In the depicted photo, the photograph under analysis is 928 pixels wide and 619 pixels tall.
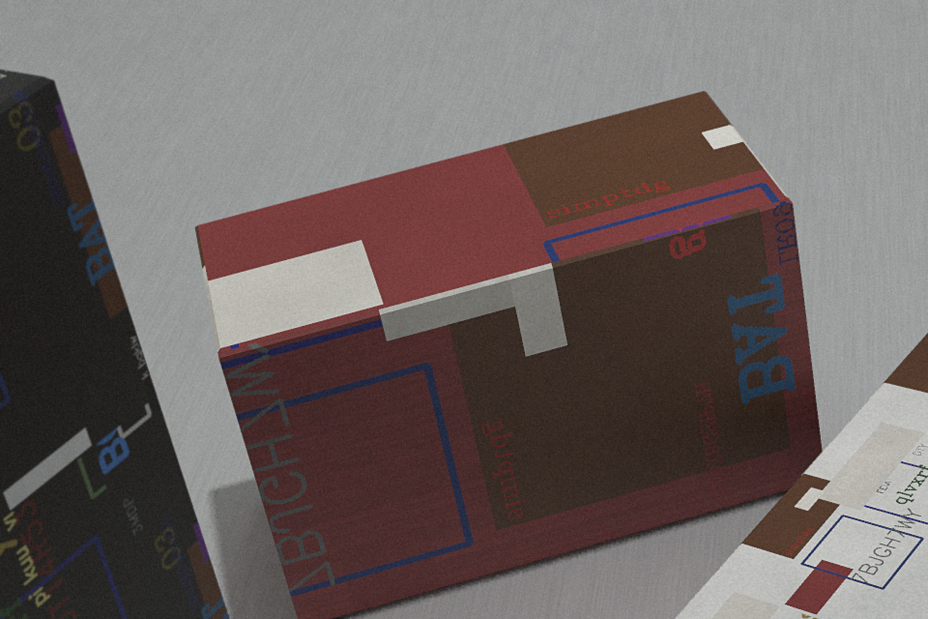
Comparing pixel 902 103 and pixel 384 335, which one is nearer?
pixel 384 335

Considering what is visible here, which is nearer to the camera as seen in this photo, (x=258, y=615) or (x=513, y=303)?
(x=513, y=303)

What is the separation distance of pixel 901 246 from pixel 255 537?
0.19 m

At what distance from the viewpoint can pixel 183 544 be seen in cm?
26.5

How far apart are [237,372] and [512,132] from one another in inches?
9.72

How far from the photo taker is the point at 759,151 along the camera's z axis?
1.981 ft

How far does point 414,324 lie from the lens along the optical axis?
0.42 m

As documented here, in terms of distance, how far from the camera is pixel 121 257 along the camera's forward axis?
0.62 m

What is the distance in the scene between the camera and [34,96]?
0.759ft

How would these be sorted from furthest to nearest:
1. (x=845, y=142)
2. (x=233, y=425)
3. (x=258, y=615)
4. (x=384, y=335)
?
(x=845, y=142), (x=233, y=425), (x=258, y=615), (x=384, y=335)

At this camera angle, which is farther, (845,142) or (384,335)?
(845,142)

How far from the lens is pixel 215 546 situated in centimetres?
48.6

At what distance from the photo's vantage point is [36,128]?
232 mm

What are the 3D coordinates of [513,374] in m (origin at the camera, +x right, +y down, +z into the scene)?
(0.011, 0.014, 0.431)

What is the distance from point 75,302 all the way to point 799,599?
0.20 meters

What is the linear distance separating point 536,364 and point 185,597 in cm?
17.4

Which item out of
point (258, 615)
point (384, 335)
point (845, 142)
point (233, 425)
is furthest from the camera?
point (845, 142)

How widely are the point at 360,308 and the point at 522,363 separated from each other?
0.04 meters

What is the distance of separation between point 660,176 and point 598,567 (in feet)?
0.29

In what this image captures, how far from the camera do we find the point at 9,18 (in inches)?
32.35

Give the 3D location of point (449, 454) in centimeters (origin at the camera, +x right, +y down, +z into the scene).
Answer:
(-0.3, 3.2, 43.8)

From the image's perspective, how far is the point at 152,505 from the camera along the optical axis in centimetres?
25.9

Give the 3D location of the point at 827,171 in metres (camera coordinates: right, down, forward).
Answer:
(0.107, -0.040, 0.586)
